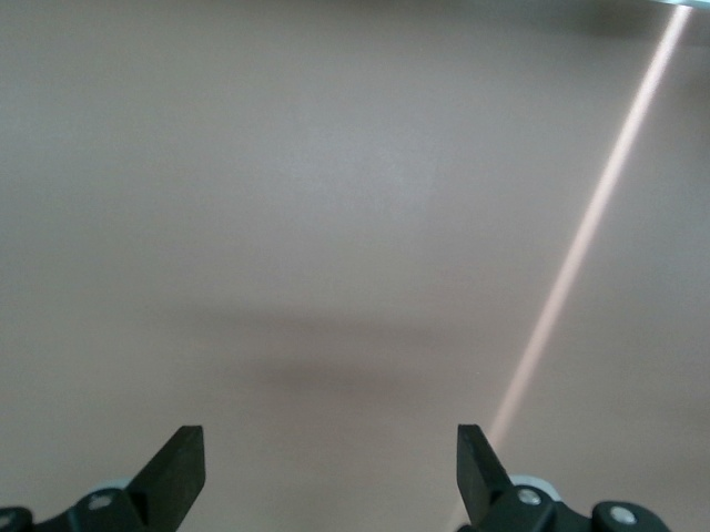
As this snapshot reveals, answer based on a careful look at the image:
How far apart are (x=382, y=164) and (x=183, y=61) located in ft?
0.948

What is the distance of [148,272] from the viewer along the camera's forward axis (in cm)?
57.7

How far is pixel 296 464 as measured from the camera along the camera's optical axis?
0.610 metres

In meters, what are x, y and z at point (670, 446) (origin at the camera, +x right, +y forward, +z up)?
(0.457, 0.624, -0.257)

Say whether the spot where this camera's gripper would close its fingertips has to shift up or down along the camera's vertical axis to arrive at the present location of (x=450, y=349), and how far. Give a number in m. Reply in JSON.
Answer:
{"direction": "down", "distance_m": 0.048}

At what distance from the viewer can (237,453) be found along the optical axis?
606 millimetres

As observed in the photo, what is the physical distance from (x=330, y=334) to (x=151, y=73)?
41.4 cm

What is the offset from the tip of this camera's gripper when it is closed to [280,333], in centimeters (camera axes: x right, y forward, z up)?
(-9.7, 42.6, -2.3)

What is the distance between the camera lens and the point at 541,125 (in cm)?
57.3

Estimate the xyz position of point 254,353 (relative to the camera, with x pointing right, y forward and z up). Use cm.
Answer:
(-14.3, 59.2, -11.3)

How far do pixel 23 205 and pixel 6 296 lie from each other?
0.126 m

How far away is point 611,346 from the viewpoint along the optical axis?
1.990 feet

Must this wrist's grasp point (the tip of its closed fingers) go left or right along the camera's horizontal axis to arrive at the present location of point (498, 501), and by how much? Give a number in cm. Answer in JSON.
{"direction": "right", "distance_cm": 4.5}

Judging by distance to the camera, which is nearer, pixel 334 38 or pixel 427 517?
pixel 334 38

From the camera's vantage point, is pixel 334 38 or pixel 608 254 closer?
pixel 334 38

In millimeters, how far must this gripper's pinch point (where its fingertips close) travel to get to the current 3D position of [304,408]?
461

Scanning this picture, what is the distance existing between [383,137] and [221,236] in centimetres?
25.3

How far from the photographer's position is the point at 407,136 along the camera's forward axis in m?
0.569

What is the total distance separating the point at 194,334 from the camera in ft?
1.926

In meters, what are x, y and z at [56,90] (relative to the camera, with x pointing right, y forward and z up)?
(-0.390, 0.549, 0.233)

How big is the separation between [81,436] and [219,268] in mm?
309

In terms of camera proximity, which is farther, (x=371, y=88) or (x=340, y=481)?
(x=340, y=481)

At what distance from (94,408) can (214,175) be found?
364 millimetres

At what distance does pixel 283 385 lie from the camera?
59.8 cm

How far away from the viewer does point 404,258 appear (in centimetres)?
58.5
